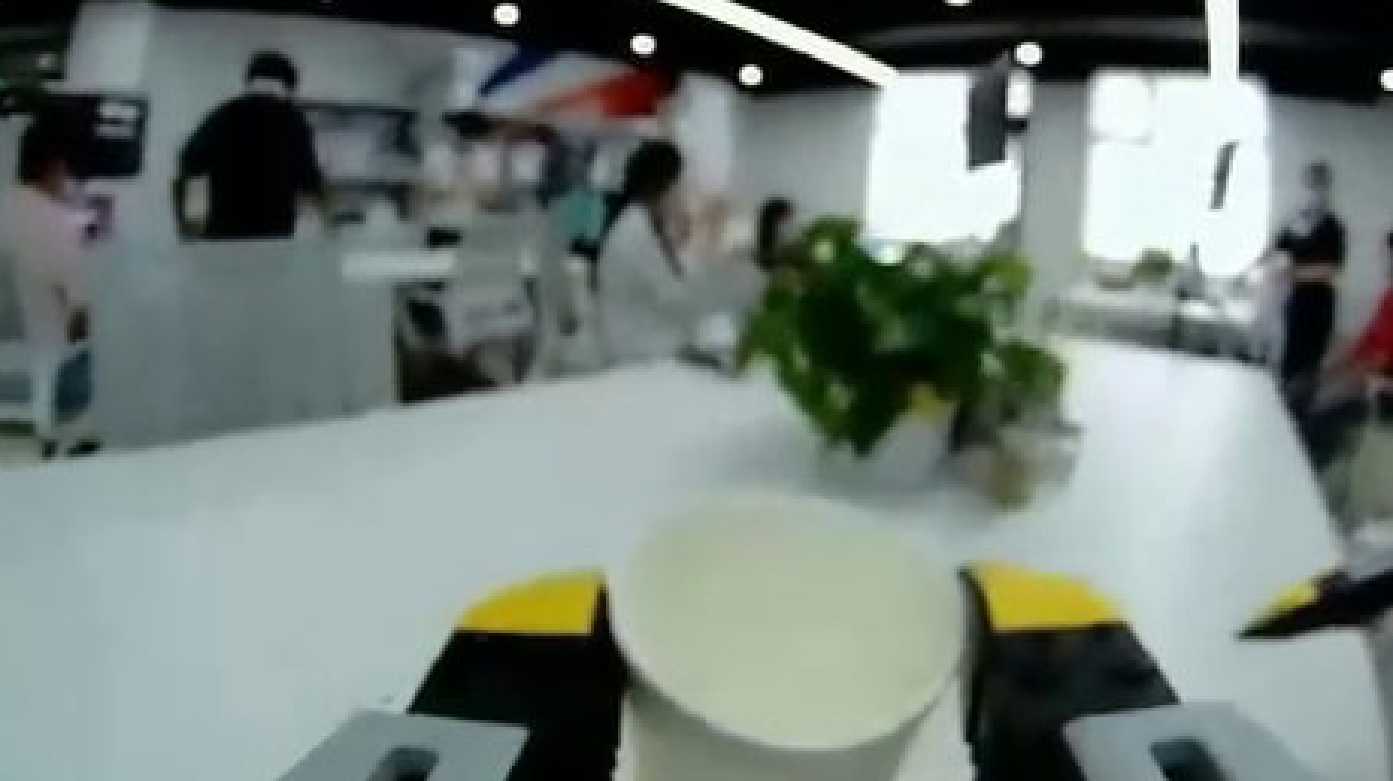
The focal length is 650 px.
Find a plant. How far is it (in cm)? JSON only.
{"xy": [870, 340], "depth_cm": 62.9}
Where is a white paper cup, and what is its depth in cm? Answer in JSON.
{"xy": [788, 637], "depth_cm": 10.1}
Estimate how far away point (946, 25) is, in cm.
485.4
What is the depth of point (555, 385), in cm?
106.1
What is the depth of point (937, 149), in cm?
568.8
